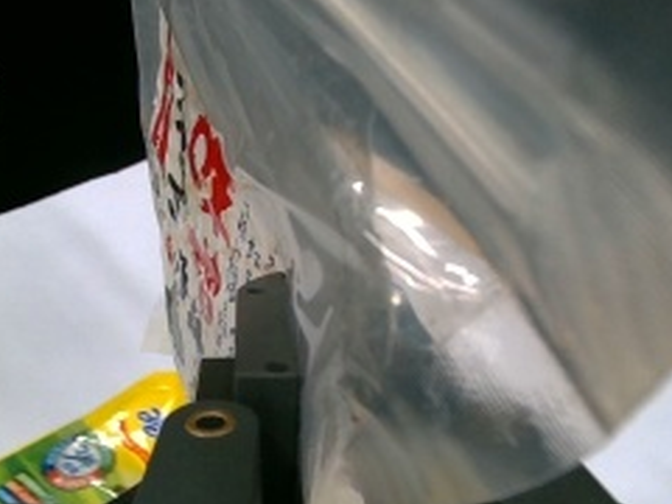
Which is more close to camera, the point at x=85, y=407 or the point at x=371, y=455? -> point at x=371, y=455
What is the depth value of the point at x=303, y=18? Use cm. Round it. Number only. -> 9
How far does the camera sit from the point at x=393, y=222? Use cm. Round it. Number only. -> 8
